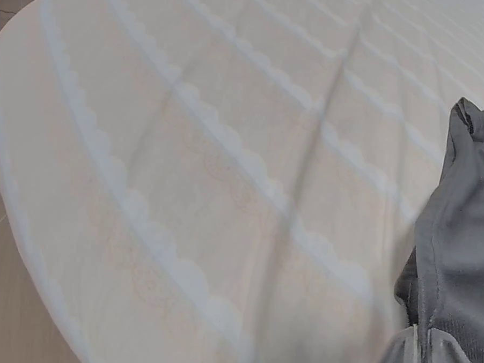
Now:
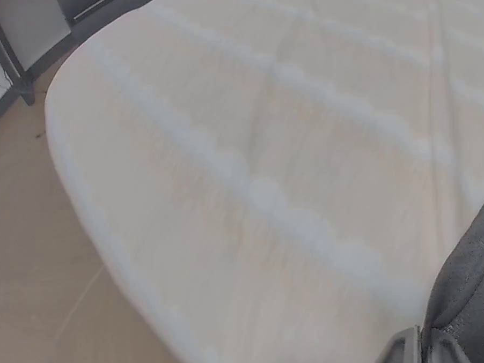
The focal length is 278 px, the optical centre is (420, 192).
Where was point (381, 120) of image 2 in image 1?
[244, 159]
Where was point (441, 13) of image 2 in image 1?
[352, 57]
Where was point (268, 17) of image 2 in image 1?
[192, 26]
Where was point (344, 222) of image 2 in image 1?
[186, 243]
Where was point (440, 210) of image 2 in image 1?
[265, 249]
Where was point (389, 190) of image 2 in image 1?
[229, 223]
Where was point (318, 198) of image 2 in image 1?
[172, 218]
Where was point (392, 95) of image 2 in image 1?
[263, 136]
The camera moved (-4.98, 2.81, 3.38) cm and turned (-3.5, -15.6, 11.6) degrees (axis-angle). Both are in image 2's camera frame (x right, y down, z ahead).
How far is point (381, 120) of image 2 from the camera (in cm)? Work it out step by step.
Same point in image 1: (244, 159)
Lens distortion: too large to triangulate
Depth ≈ 16.0 cm
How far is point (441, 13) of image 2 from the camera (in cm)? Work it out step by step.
Same point in image 1: (352, 57)
Lens distortion: too large to triangulate
Depth ≈ 25.7 cm
